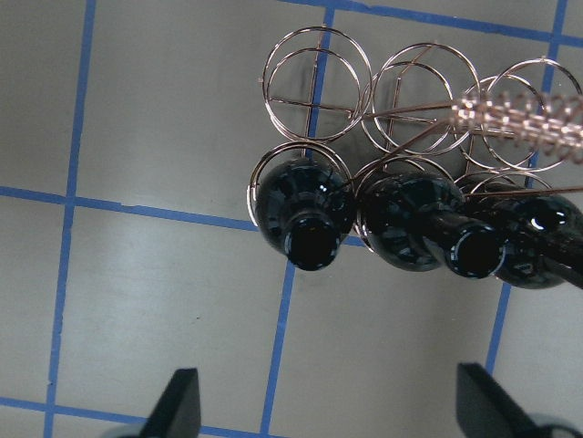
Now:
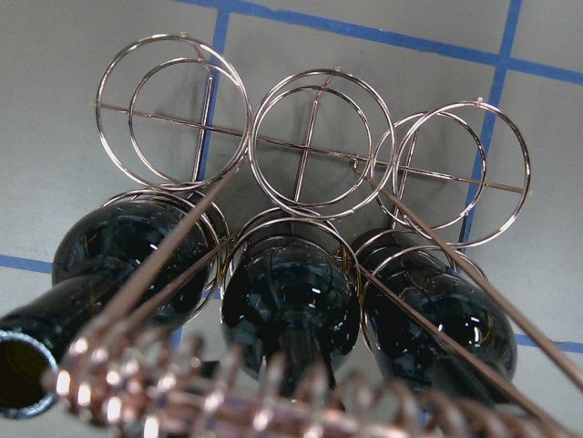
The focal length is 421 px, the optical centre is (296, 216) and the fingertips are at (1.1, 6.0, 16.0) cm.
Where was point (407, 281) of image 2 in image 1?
[495, 199]
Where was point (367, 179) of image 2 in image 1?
[451, 131]
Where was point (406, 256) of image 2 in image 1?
[493, 178]
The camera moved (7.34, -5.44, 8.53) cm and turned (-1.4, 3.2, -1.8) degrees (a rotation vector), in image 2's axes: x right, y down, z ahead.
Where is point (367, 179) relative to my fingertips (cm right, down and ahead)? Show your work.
In image 1: (451, 131)
Lens distortion: small
With the camera's turn undone = (451, 131) rotated by (1.4, -3.2, 1.8) degrees = (428, 126)
Shift in x = 428 - 367 = 61 px
Pixels from centre = 428 - 296 = 132 px
Depth = (focal length * move right - pixels from centre * move ahead) / shift = (421 * 7.34 - 132 * 8.53) / 61 = (3090.14 - 1125.96) / 61 = 1964.18 / 61 = 32.2 cm
Right of the camera = (x - centre x) * depth / focal length = (367 - 296) * 32.2 / 421 = 5.4 cm
Down from the camera = (y - centre y) * depth / focal length = (179 - 216) * 32.2 / 421 = -2.8 cm
From the fingertips = (right, down, depth) - fingertips = (5.4, -2.8, 32.2) - (1.1, 6.0, 16.0) = (4.3, -8.8, 16.2) cm
Between the fingers? no
